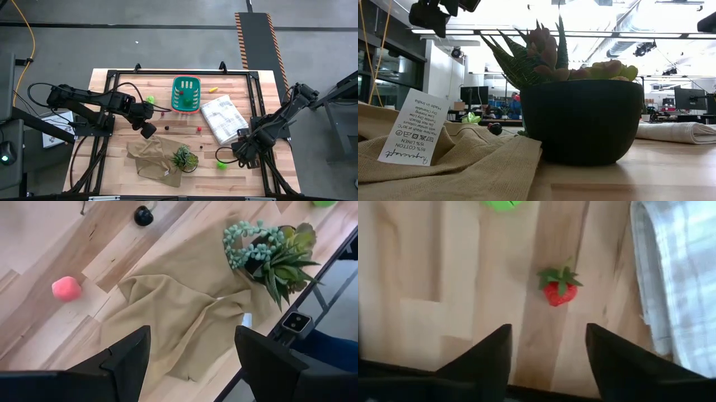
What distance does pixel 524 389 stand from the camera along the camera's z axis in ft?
0.843

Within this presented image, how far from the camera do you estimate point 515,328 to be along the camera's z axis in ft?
0.778

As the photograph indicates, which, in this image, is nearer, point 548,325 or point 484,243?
point 484,243

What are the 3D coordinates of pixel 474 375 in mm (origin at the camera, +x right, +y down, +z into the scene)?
(-17, 20, 59)

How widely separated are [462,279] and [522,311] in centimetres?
7.1

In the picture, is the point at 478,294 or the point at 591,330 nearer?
the point at 591,330

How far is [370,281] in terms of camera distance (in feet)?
0.736

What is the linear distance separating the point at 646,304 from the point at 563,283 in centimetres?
8.9

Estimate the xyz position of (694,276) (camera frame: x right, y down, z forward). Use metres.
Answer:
(0.133, -0.022, 0.188)

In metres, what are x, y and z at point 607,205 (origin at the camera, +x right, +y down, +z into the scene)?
(0.063, -0.086, 0.195)

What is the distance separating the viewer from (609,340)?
0.278ft

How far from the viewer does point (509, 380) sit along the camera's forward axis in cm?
25.8

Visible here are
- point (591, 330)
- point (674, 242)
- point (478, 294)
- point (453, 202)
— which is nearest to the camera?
point (591, 330)

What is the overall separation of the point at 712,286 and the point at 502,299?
0.190m

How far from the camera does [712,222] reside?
17.4cm

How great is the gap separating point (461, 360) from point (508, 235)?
16.1 cm

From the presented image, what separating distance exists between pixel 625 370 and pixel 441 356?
0.231m

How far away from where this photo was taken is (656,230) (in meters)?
0.170

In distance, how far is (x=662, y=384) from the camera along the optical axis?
0.180 ft

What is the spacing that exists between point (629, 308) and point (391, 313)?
25.4 centimetres

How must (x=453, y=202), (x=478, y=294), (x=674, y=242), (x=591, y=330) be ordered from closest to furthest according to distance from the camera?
(x=591, y=330) → (x=674, y=242) → (x=453, y=202) → (x=478, y=294)

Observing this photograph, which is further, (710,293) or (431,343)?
(431,343)

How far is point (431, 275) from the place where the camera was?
0.220 meters
